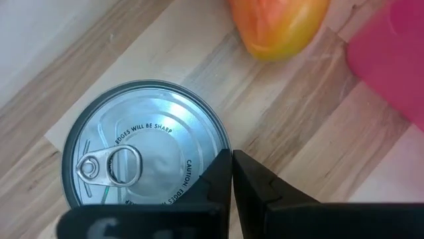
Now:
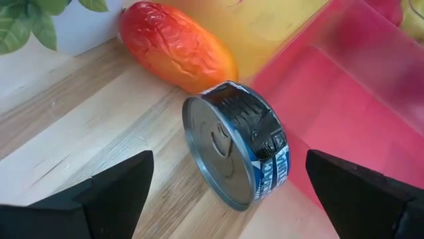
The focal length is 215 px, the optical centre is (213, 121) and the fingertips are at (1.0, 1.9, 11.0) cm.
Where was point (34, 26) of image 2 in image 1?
out of view
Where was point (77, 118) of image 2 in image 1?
[139, 53]
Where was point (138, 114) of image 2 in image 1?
[206, 51]
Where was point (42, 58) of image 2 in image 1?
out of view
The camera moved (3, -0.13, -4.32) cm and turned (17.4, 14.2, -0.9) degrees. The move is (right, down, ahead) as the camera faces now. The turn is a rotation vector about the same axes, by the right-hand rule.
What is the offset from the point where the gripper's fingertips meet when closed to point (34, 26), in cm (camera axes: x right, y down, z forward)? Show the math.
Match in image 1: out of view, so can't triangulate
Depth by eye ≈ 10.0 cm
Right of the camera = (x − centre x) × depth ÷ focal length = (34 − 213) × 10.0 ÷ 215 = -8.3 cm
Down from the camera = (y − centre y) × depth ÷ focal length = (26 − 121) × 10.0 ÷ 215 = -4.4 cm
Offset = (right, down, depth) − fingertips = (-8.3, -4.4, 10.0) − (1.0, 1.9, 11.0) = (-9.3, -6.3, -1.0) cm
If I closed now, would that point be between the fingertips? no
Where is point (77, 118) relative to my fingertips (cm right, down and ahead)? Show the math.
Match in image 1: (139, 53)
Lens distortion: small
Corrected for the turn = (139, 53) rotated by (-17.4, -14.2, 0.9) degrees = (79, 115)
Disparity in y = 115 − 118 = -3 px, too small to triangulate
Depth by eye ≈ 17.7 cm
Right of the camera = (x − centre x) × depth ÷ focal length = (77 − 213) × 17.7 ÷ 215 = -11.2 cm
Down from the camera = (y − centre y) × depth ÷ focal length = (118 − 121) × 17.7 ÷ 215 = -0.2 cm
Offset = (right, down, depth) − fingertips = (-11.2, -0.2, 17.7) − (1.0, 1.9, 11.0) = (-12.2, -2.1, 6.7) cm
If I closed now, would that point be between the fingertips? no
